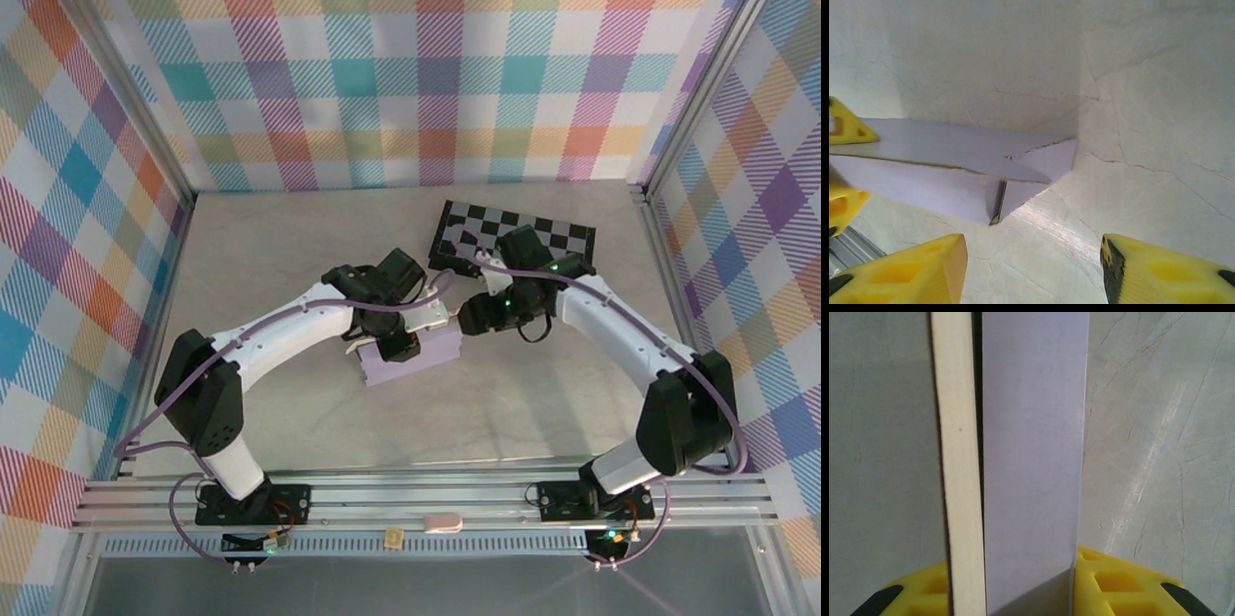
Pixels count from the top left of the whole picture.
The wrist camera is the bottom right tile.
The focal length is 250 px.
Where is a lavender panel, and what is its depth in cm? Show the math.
Pixel: (1032, 452)
Endpoints: (983, 464), (1081, 464)
Size in the image = 1081 - 983 = 98 px
True size ~ 2.4 cm
Depth = focal length * true size / size in the image = 250 * 2.4 / 98 = 6.1 cm
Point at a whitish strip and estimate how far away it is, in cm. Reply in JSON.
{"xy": [959, 471], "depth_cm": 4.8}
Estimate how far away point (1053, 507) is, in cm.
6.3
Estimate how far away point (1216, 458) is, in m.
0.20
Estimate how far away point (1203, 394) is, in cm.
19.0
